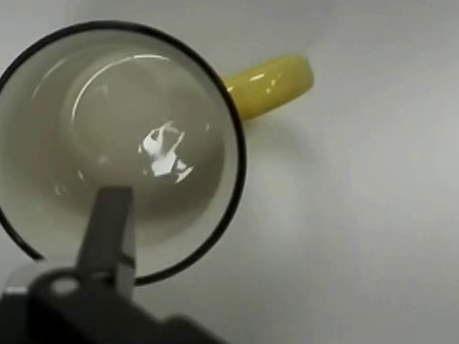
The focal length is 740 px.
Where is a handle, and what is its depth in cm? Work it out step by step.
Pixel: (271, 83)
Endpoints: (234, 100), (310, 68)
Size in pixels = sqrt((310 - 234)^2 + (100 - 68)^2) = 82 px
Actual size: about 3.2 cm
Depth = focal length * actual size / size in pixels = 740 * 3.2 / 82 = 28.9 cm
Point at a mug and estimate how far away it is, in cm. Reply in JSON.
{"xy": [115, 111], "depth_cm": 32.4}
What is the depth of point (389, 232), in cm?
33.2
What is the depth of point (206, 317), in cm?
34.3
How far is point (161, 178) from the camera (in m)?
0.32
